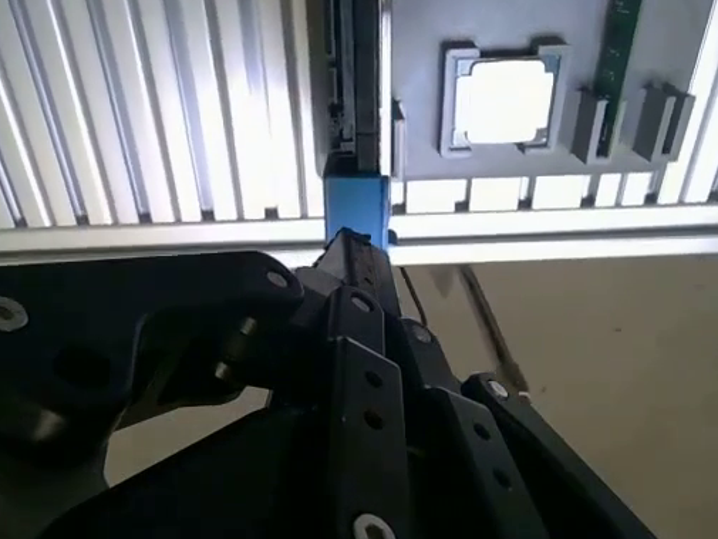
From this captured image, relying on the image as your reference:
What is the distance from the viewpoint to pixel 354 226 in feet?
0.598

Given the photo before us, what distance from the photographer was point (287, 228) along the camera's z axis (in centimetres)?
35.8

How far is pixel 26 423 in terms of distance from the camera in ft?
0.193

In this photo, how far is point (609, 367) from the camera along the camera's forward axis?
147.2cm

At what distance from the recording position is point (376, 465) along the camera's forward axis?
7.2 cm

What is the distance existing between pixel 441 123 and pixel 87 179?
0.213 m

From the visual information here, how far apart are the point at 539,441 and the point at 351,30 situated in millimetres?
121

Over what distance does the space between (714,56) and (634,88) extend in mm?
47

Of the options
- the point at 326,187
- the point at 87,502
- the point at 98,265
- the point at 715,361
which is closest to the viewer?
the point at 87,502

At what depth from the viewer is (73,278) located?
79 mm

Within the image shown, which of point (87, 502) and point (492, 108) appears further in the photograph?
point (492, 108)

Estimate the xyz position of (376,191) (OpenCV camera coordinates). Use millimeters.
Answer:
(5, -24, 177)

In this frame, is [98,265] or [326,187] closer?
[98,265]

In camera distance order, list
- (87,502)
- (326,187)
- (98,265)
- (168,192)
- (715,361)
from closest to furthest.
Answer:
(87,502)
(98,265)
(326,187)
(168,192)
(715,361)

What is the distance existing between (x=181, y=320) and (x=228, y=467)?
0.091ft

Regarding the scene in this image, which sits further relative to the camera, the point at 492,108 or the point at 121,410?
the point at 492,108

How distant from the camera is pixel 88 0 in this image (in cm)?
29.1

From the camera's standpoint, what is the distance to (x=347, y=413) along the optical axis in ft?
0.257

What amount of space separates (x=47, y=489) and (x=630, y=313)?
1513mm

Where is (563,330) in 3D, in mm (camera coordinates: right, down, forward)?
(511, 154, 1411)

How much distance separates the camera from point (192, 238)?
0.359 m

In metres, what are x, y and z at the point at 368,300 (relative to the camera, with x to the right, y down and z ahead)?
(0.002, 0.007, 0.120)

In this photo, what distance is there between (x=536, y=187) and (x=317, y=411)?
0.299m
